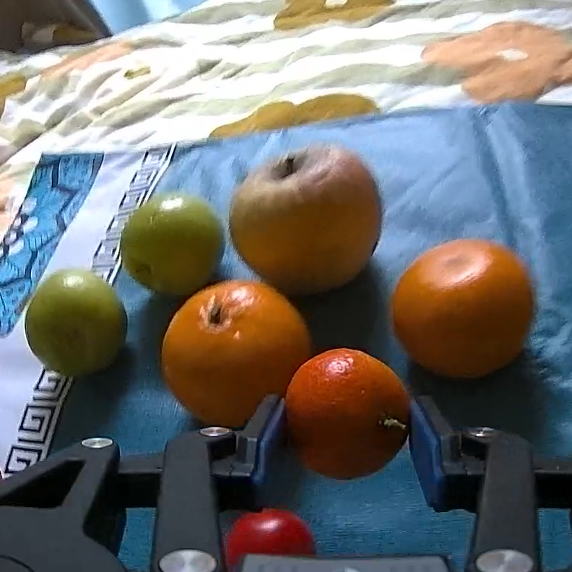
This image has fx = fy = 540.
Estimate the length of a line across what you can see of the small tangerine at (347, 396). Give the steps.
Actual size: about 3.5 cm
Opposite edges: (347, 349), (347, 479)
Size in pixels = 479 - 349 = 130 px
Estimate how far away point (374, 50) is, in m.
0.875
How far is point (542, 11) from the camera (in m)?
0.899
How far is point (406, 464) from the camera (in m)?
0.200
